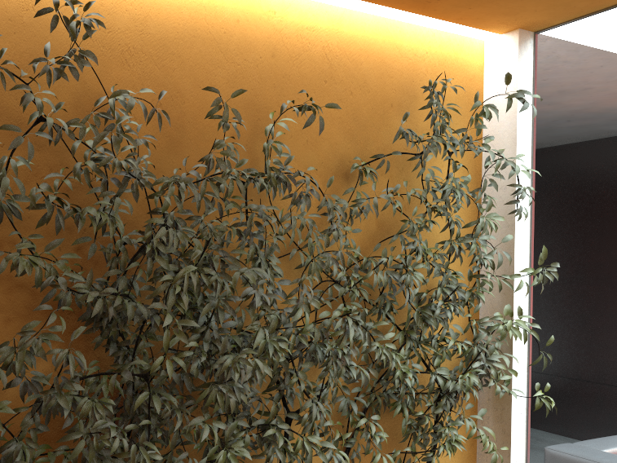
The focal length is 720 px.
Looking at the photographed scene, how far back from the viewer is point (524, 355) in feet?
13.0

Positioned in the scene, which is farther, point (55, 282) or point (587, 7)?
point (587, 7)

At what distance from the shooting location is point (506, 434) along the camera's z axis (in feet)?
12.9

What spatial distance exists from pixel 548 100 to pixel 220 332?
149 inches

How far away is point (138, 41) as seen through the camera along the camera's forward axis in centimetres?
312

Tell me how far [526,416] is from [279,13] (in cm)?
249

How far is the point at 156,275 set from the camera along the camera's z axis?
2.87 m

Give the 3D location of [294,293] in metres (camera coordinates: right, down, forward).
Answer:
(-0.06, 0.26, 2.99)

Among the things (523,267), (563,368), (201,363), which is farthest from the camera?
(563,368)

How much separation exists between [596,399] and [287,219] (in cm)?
506

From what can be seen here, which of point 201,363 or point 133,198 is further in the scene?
point 133,198

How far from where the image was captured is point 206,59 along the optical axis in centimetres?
329

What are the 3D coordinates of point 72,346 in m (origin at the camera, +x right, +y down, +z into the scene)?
(-0.97, 0.47, 2.92)

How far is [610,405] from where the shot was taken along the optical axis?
276 inches

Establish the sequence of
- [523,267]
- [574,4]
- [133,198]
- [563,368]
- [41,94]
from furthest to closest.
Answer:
1. [563,368]
2. [523,267]
3. [574,4]
4. [133,198]
5. [41,94]

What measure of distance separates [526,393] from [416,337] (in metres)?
0.85

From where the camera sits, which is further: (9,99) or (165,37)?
(165,37)

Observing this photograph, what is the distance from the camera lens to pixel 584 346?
7.27 metres

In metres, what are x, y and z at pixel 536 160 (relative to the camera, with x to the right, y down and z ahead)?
(2.45, -0.76, 7.91)

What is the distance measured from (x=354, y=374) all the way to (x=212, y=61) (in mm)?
1535

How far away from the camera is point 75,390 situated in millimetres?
2468

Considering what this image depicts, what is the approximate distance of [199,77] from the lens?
3.26 m

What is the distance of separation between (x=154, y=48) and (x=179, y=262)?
0.96 metres
